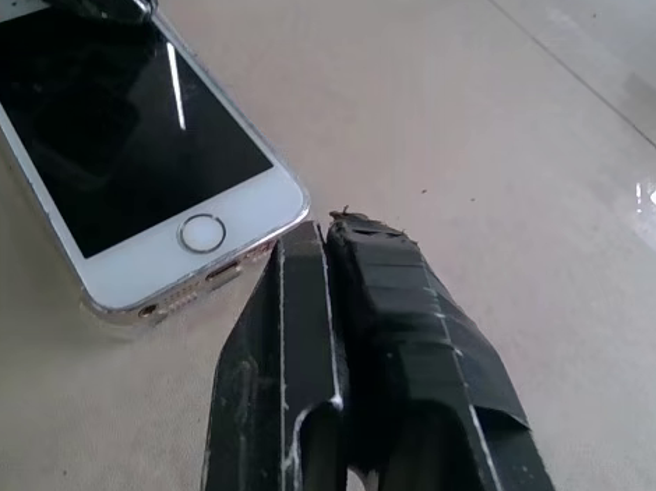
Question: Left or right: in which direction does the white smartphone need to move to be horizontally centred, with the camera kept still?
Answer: Right

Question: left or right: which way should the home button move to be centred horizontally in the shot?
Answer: Right

